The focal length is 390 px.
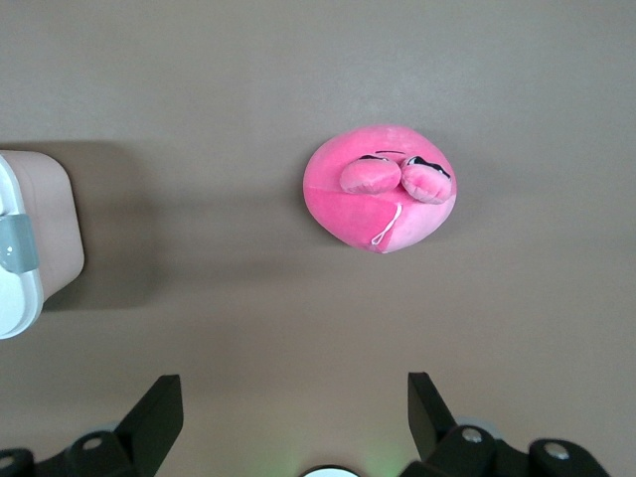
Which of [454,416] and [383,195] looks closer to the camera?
[383,195]

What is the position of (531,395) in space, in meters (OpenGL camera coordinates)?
(0.347, -0.255, -0.628)

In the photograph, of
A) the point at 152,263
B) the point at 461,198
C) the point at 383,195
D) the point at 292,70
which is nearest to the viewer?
the point at 383,195

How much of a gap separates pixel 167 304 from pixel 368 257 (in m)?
0.321

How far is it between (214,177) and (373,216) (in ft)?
0.839

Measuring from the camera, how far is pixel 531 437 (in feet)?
2.130

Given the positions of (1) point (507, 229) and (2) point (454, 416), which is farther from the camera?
(2) point (454, 416)

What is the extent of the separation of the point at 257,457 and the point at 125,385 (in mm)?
260

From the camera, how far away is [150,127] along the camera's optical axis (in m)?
0.533

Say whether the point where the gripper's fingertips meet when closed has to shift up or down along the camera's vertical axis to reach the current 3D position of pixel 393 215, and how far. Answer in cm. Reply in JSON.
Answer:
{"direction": "up", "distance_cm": 8.6}

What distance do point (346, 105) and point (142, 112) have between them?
28.1 centimetres

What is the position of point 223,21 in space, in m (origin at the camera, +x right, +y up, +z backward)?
(-0.127, 0.285, -0.497)

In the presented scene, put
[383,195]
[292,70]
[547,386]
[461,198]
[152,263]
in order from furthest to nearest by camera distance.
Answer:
1. [547,386]
2. [152,263]
3. [461,198]
4. [292,70]
5. [383,195]

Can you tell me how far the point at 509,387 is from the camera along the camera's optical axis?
62.5cm

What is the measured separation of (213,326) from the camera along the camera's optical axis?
0.609 meters

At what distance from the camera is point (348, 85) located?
51.3cm

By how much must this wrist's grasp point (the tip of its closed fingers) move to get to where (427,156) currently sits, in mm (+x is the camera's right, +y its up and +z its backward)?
(131, 154, -268)

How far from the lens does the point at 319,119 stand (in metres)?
0.525

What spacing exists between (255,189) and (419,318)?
0.318 meters

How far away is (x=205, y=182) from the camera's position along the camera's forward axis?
551 mm

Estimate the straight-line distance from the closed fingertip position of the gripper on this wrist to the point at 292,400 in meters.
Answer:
0.522

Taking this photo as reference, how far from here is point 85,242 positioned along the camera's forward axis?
57.8 centimetres

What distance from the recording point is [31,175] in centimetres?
45.8

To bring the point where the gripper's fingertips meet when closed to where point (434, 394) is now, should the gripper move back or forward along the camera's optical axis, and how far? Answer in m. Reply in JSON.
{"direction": "back", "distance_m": 0.037}

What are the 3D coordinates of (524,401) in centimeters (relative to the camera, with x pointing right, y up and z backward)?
(33.7, -26.8, -63.1)

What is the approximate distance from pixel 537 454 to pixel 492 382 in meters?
0.602

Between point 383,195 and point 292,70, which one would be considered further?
point 292,70
